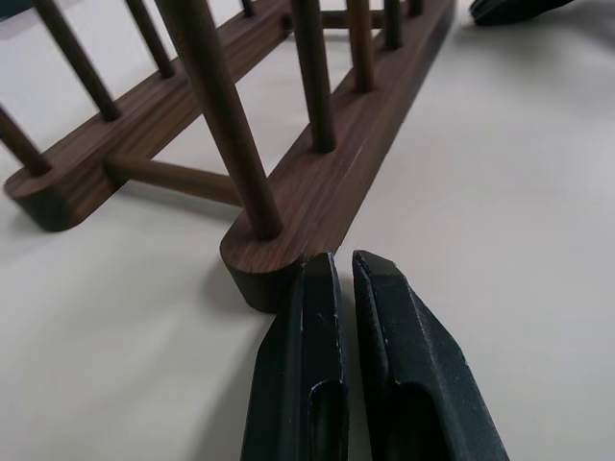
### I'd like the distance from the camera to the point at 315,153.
0.126 m

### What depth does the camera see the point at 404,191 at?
0.132 m

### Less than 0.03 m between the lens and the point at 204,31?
no

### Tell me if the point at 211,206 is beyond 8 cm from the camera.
yes

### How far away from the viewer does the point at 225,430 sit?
0.087 m

